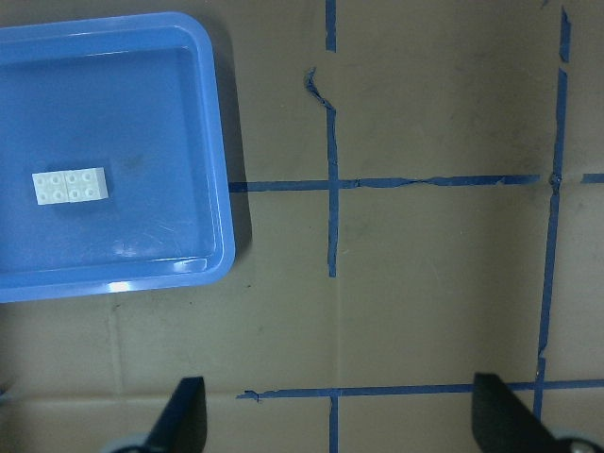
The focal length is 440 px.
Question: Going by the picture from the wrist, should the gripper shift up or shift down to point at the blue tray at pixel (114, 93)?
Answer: up

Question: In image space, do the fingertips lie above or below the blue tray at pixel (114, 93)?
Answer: below

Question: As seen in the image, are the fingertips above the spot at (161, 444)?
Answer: yes

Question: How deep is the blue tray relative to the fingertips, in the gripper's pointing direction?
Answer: 0.305 metres

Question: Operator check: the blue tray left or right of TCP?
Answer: left

